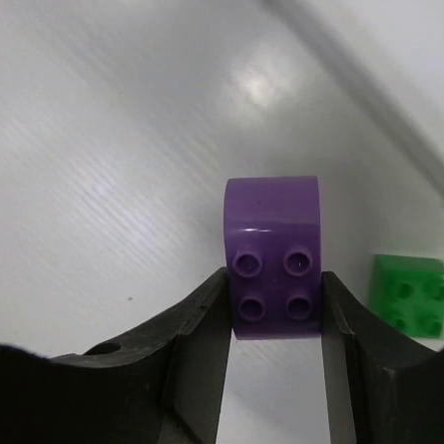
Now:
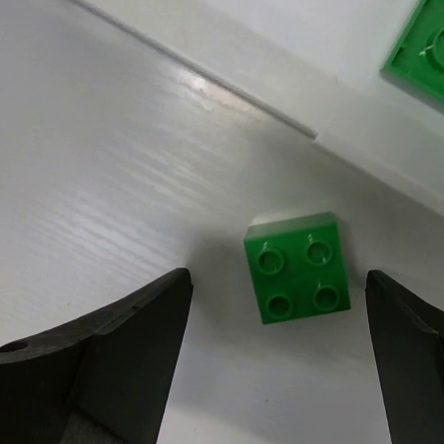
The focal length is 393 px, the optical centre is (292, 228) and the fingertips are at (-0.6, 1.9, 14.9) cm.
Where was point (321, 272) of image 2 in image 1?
[437, 309]
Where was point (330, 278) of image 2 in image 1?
[439, 314]
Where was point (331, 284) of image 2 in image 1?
[441, 319]
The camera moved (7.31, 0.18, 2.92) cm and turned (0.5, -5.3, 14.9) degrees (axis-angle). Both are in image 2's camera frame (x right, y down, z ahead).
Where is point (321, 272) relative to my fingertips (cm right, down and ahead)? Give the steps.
Same point in image 1: (437, 309)
Lens distortion: small
Corrected for the turn = (437, 309) rotated by (-0.5, 5.3, -14.9) degrees = (497, 269)
Shift in x = 497 - 321 = 176 px
Pixels from centre = 497 - 292 = 205 px
Depth = (focal length * move right - pixels from centre * move ahead) / shift = (393 * 7.31 - 205 * 2.92) / 176 = (2872.83 - 598.6) / 176 = 2274.23 / 176 = 12.9 cm
Right of the camera = (x - centre x) * depth / focal length = (321 - 292) * 12.9 / 393 = 1.0 cm
Down from the camera = (y - centre y) * depth / focal length = (272 - 228) * 12.9 / 393 = 1.4 cm
From the fingertips = (right, down, depth) - fingertips = (1.0, 1.4, 12.9) - (-0.6, 1.9, 14.9) = (1.6, -0.5, -2.0) cm
Between the fingers? no
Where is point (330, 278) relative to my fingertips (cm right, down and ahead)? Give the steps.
Same point in image 1: (439, 314)
Lens distortion: small
Corrected for the turn = (439, 314) rotated by (-0.5, 5.3, -14.9) degrees = (501, 274)
Shift in x = 501 - 330 = 171 px
Pixels from centre = 501 - 292 = 209 px
Depth = (focal length * move right - pixels from centre * move ahead) / shift = (393 * 7.31 - 209 * 2.92) / 171 = (2872.83 - 610.28) / 171 = 2262.55 / 171 = 13.2 cm
Right of the camera = (x - centre x) * depth / focal length = (330 - 292) * 13.2 / 393 = 1.3 cm
Down from the camera = (y - centre y) * depth / focal length = (278 - 228) * 13.2 / 393 = 1.7 cm
From the fingertips = (right, down, depth) - fingertips = (1.3, 1.7, 13.2) - (-0.6, 1.9, 14.9) = (1.9, -0.2, -1.7) cm
Between the fingers? maybe
